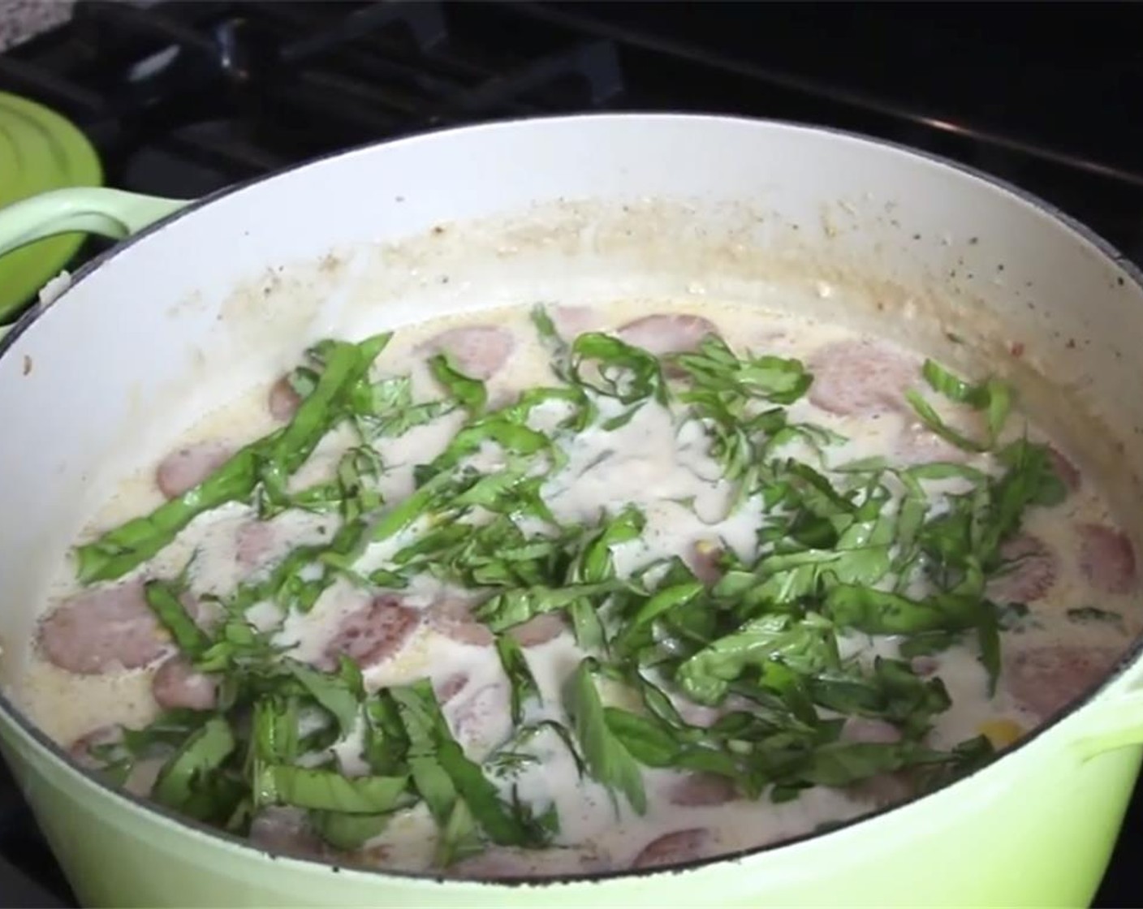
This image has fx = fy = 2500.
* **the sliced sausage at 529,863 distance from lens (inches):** 21.8
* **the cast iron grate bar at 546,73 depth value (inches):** 29.6
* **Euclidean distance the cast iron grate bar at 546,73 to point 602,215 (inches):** 2.2
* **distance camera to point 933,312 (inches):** 27.7
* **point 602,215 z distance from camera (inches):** 28.4
